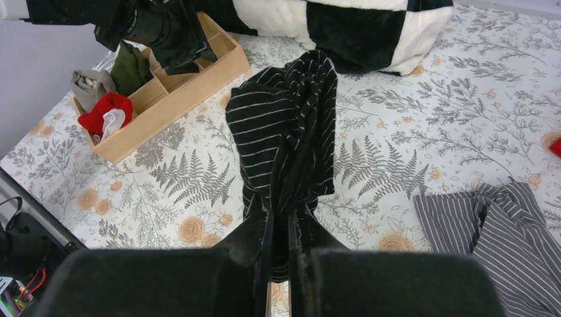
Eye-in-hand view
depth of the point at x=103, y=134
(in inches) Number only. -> 18.9
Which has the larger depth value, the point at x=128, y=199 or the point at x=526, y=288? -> point at x=128, y=199
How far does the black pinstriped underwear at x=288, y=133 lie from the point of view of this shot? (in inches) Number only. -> 4.8
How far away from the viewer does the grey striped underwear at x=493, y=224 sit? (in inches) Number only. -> 12.5
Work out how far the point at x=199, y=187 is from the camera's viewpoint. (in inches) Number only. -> 18.1
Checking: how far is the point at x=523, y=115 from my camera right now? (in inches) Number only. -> 16.0
